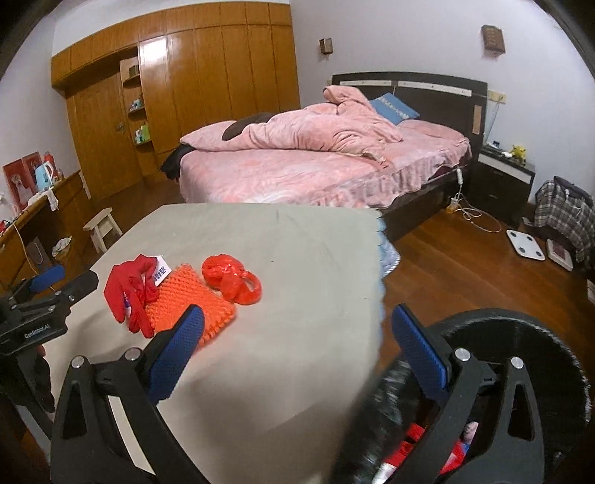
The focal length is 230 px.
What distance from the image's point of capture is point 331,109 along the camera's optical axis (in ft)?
4.312

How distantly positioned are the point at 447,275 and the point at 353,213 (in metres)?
0.787

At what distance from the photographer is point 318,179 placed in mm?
744

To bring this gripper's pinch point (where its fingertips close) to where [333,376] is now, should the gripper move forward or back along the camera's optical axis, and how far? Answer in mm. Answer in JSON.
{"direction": "forward", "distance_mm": 59}

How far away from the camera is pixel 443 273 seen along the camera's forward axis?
91.3 centimetres

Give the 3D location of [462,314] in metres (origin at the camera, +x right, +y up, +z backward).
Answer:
(0.181, -0.077, -0.194)

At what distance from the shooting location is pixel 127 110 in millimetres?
2009

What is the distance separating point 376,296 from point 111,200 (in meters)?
3.632

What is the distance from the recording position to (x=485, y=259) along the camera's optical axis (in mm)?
930

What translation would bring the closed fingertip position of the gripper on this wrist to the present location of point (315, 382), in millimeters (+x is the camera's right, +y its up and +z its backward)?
(15, -93, -55)

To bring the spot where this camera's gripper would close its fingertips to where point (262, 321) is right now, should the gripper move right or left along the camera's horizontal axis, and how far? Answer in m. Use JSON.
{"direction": "left", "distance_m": 0.042}

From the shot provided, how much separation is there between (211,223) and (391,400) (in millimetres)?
428

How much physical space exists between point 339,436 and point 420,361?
0.133m

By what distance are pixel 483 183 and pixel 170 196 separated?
9.451 feet

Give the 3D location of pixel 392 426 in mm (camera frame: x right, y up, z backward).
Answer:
(71, -138, -120)

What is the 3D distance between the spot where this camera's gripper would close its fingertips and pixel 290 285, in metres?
0.162

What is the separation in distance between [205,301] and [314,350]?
5.47 inches

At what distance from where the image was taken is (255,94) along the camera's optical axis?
272.2 centimetres

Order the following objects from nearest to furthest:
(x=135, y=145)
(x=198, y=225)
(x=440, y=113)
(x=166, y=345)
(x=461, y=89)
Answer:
1. (x=166, y=345)
2. (x=198, y=225)
3. (x=461, y=89)
4. (x=440, y=113)
5. (x=135, y=145)

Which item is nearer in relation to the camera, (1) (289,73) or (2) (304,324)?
(2) (304,324)

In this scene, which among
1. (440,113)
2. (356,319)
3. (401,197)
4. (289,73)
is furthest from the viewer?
(289,73)

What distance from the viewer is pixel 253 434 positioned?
144 mm

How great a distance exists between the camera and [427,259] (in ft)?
3.288

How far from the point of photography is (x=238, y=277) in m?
0.270

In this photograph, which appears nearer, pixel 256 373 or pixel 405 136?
pixel 256 373

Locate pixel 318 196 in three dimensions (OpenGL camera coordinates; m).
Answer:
(0.065, 0.155, -0.728)

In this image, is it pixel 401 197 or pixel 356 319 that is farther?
pixel 401 197
